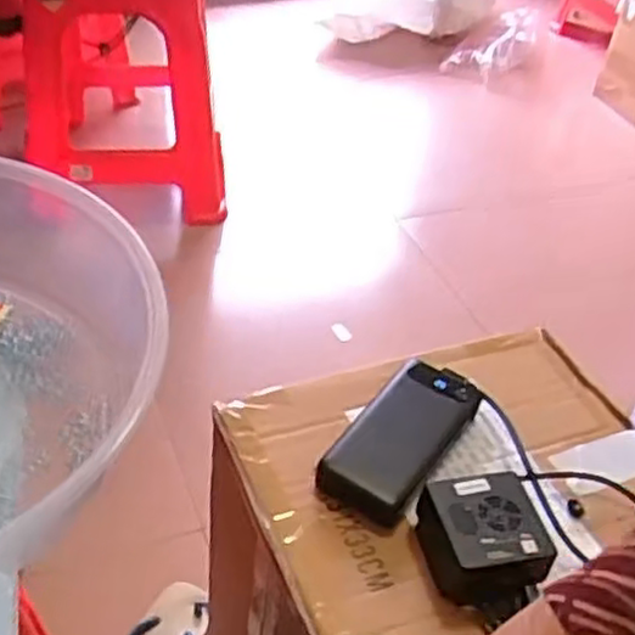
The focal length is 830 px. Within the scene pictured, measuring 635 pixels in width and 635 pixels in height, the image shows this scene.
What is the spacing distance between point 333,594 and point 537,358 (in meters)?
0.33

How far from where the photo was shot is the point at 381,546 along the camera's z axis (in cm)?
61.2

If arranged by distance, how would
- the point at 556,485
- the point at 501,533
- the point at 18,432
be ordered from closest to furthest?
the point at 18,432 → the point at 501,533 → the point at 556,485

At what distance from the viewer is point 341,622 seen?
22.36 inches

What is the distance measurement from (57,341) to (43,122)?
141.7 cm

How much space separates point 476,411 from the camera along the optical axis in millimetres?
721

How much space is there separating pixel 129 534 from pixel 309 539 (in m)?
0.56

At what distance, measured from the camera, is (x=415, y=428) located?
679 millimetres

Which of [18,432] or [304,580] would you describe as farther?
[304,580]

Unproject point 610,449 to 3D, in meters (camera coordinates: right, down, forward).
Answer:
(0.245, 0.112, 0.712)

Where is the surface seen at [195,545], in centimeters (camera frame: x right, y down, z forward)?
(-17.0, 31.8, 112.7)

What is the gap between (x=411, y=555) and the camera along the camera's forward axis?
61.1 cm

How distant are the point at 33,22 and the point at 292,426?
3.637 feet

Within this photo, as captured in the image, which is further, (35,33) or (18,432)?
(35,33)

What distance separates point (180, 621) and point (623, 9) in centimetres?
206.0

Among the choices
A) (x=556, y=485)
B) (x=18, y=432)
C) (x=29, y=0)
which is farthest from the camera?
(x=29, y=0)

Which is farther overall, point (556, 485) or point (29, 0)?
point (29, 0)

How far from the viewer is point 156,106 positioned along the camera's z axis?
7.418 ft

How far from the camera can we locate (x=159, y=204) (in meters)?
1.77

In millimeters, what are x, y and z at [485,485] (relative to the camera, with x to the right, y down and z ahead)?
(122, 123, 605)

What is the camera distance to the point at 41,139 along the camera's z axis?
1.70m

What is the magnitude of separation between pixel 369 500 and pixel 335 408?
110 millimetres

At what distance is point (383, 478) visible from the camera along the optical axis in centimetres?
64.4
